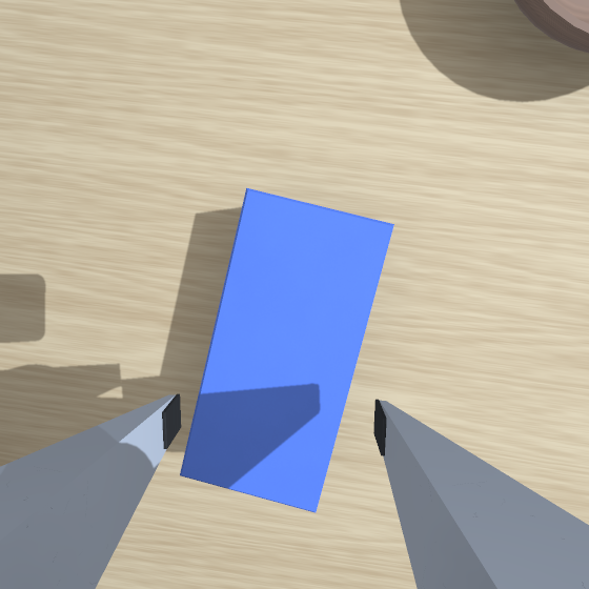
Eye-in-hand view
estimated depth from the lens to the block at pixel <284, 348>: 7in
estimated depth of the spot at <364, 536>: 9in
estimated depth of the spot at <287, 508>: 9in
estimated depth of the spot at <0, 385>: 9in
